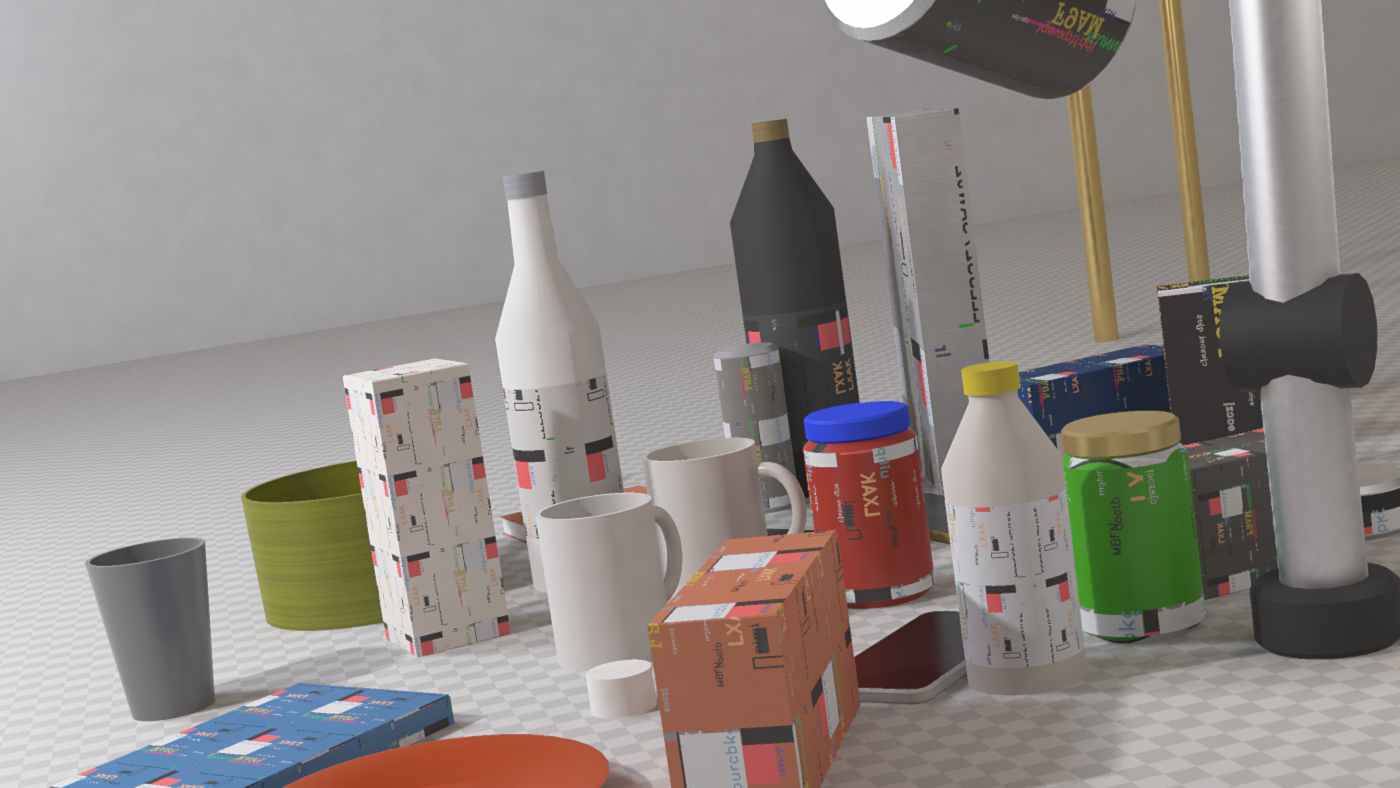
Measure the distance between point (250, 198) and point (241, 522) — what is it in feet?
7.247

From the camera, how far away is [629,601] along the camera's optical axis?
125.1 cm

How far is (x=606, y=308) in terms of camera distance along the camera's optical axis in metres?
3.702

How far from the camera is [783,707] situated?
3.079 feet

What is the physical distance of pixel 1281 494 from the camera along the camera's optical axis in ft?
3.557

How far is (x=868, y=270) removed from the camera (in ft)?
12.193

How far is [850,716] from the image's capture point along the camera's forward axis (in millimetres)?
1075

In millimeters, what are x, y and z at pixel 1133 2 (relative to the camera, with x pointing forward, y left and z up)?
(801, -169, 153)

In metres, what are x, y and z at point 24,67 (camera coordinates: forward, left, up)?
(3.941, 1.300, 0.628)

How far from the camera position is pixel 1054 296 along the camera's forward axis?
2893 millimetres

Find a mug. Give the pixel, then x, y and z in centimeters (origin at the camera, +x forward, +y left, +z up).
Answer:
(606, 575), at (124.6, 5.7, -11.0)

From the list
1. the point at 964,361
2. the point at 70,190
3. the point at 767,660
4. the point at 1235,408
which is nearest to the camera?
the point at 767,660

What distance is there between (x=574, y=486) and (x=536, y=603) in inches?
3.44

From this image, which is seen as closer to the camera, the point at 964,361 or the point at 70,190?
the point at 964,361

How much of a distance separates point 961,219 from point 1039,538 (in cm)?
55.8

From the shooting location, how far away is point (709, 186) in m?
4.312

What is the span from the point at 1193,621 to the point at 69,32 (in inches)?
129.36

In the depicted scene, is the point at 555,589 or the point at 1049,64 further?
the point at 555,589

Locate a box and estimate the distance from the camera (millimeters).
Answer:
(427, 505), 1346 millimeters
